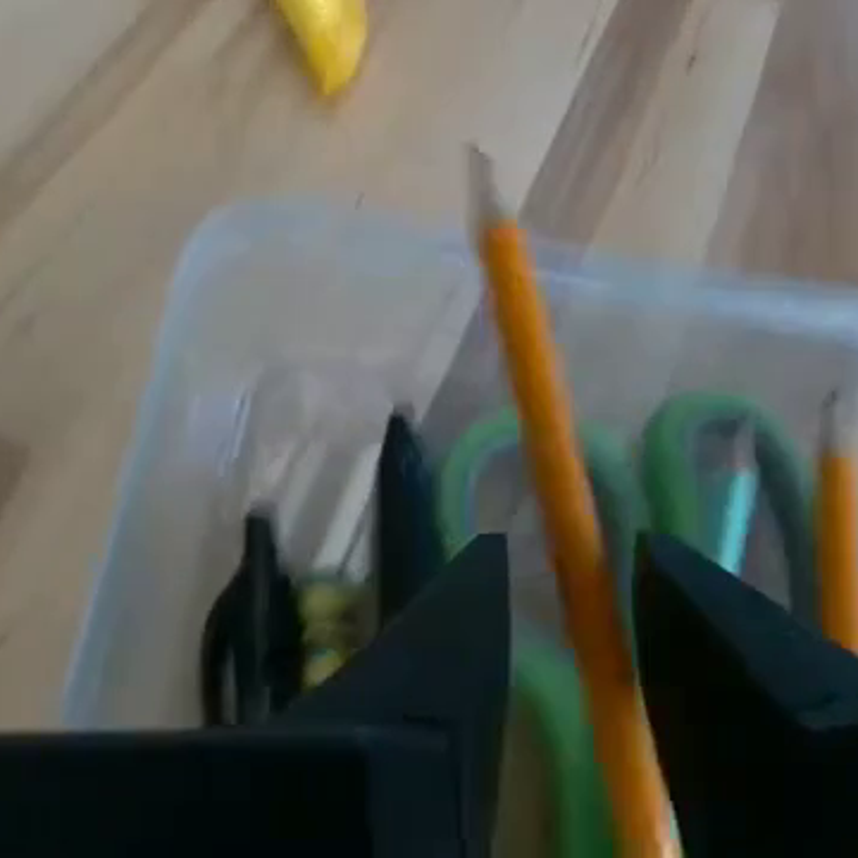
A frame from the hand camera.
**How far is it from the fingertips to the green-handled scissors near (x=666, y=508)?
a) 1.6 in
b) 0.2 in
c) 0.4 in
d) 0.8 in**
a

